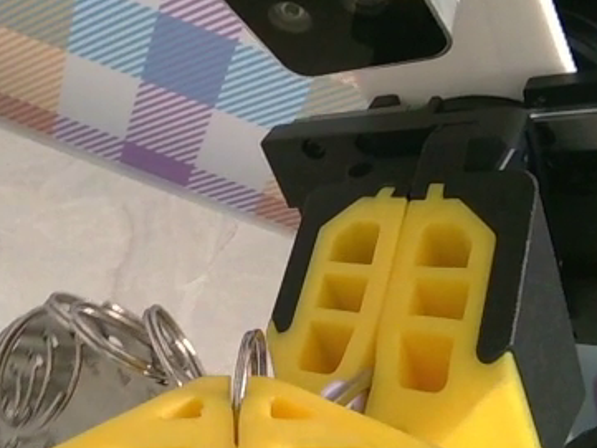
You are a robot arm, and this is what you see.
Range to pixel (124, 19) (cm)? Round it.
65 centimeters
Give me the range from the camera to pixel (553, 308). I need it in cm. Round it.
13 centimeters
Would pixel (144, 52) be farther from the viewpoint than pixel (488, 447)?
yes
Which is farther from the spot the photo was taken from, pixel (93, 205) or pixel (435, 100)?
pixel (93, 205)
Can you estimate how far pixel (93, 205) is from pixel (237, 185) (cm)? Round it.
19 centimeters
